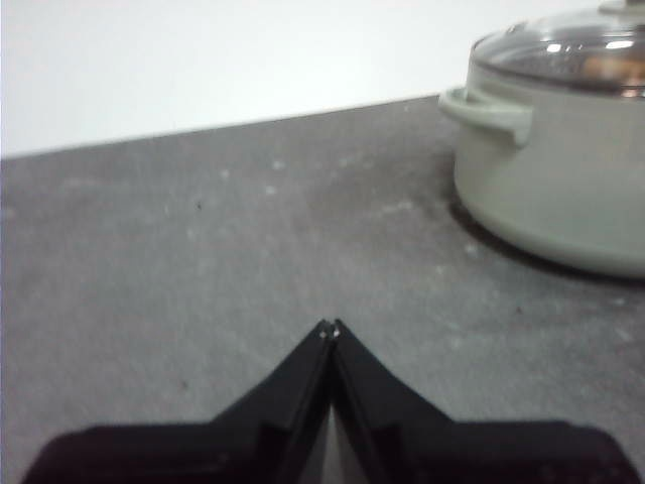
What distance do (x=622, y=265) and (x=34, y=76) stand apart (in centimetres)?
71.8

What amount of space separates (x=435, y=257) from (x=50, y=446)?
33.3 cm

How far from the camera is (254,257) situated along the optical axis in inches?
15.24

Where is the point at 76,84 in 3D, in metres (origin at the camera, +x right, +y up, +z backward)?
(-0.355, 0.222, -0.644)

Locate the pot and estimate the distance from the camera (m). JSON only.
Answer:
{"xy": [564, 193], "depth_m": 0.291}

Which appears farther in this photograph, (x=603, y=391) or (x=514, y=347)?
(x=514, y=347)

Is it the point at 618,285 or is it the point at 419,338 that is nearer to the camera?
the point at 419,338

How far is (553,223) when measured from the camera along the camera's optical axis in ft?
1.003

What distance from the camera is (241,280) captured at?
36.0 cm

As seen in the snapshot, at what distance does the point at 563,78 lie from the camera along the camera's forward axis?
271mm

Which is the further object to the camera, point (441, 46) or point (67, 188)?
point (441, 46)

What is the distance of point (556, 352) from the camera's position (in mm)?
275

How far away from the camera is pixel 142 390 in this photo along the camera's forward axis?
27.5 cm

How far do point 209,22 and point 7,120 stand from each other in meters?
0.314

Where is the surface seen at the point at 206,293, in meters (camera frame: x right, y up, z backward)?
(-0.095, -0.039, -0.350)

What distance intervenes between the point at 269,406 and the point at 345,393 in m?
0.019

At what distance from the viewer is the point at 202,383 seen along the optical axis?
0.276m

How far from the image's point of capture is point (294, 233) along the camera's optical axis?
0.415m
